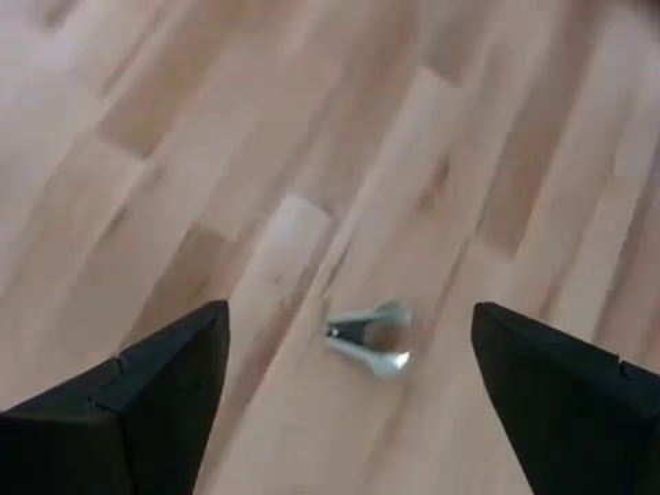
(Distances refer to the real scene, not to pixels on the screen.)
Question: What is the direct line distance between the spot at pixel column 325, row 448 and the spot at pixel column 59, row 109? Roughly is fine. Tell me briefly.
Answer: 275 mm or so.

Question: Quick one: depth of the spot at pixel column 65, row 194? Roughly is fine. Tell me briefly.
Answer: Close to 265 mm.

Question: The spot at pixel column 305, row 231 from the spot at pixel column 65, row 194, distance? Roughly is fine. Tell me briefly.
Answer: Looks like 153 mm.

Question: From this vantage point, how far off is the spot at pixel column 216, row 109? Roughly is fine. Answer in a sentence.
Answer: It's about 300 mm away.

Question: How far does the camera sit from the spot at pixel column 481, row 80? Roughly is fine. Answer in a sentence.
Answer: I'd estimate 364 mm.

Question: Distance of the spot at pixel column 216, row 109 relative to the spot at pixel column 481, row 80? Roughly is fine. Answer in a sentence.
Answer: It's about 213 mm.

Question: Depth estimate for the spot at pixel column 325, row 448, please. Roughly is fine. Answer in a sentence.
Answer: The camera is 289 mm from the spot at pixel column 325, row 448.

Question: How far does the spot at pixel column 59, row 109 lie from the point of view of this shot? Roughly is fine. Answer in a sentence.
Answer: The camera is 271 mm from the spot at pixel column 59, row 109.

